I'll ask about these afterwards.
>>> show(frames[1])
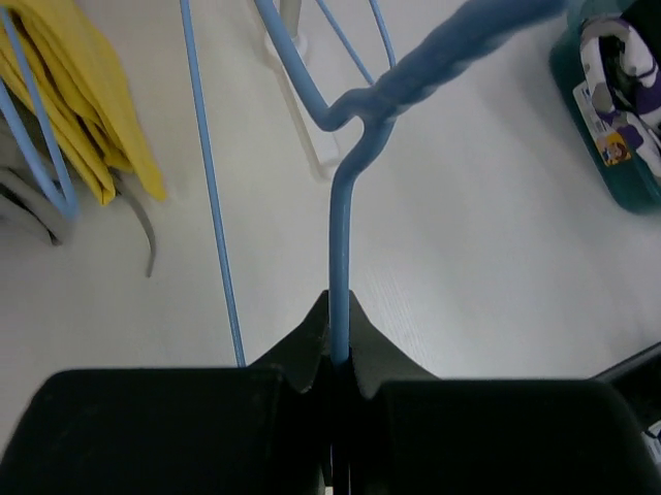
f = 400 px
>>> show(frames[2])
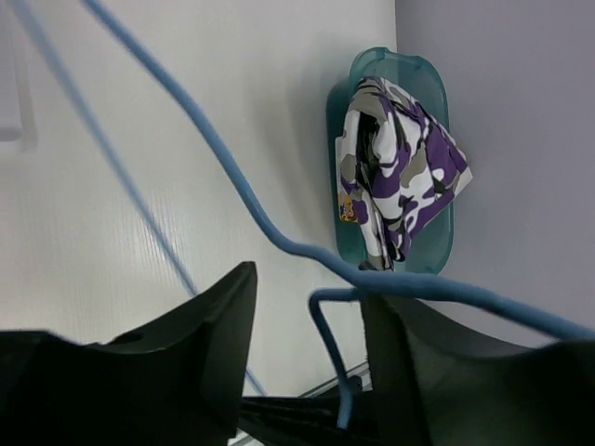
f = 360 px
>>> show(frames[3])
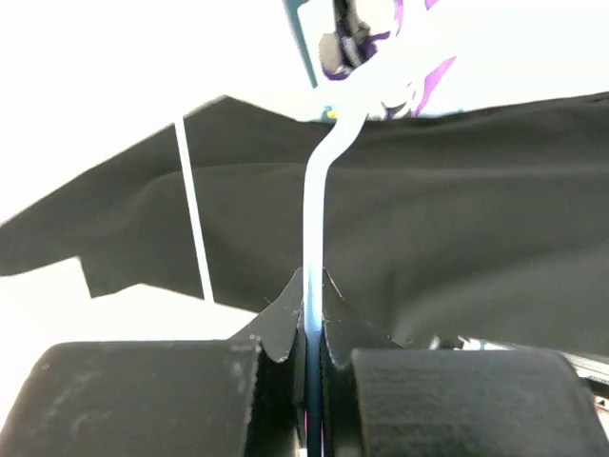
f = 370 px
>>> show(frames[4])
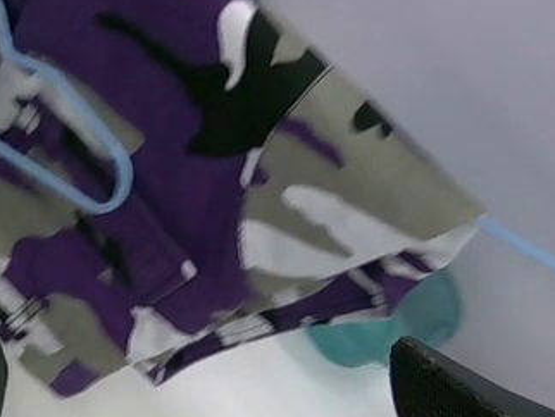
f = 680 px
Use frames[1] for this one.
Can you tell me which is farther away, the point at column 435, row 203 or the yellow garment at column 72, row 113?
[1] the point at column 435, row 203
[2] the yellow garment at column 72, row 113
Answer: [1]
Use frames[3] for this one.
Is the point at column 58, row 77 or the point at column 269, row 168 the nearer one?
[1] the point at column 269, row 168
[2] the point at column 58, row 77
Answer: [2]
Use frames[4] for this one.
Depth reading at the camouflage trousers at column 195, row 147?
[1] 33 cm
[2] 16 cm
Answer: [1]
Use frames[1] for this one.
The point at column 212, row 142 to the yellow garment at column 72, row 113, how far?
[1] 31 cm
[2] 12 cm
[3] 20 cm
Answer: [3]
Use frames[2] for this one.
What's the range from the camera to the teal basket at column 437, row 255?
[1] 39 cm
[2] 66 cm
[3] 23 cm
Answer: [2]
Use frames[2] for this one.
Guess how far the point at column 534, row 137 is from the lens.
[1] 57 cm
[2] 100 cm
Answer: [1]
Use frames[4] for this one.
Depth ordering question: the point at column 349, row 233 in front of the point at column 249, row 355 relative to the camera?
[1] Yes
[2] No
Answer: [1]
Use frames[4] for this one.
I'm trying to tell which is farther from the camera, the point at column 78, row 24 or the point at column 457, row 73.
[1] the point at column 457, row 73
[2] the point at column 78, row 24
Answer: [1]
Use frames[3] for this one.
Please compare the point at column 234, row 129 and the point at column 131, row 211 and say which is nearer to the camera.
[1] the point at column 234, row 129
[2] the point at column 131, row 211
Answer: [2]
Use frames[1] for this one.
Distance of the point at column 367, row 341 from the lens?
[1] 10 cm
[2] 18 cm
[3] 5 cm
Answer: [1]
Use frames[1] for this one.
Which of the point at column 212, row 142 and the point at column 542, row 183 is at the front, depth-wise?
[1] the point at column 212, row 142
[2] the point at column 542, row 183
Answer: [1]
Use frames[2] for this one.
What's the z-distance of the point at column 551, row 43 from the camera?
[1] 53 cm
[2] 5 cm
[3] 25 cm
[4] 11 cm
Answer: [1]
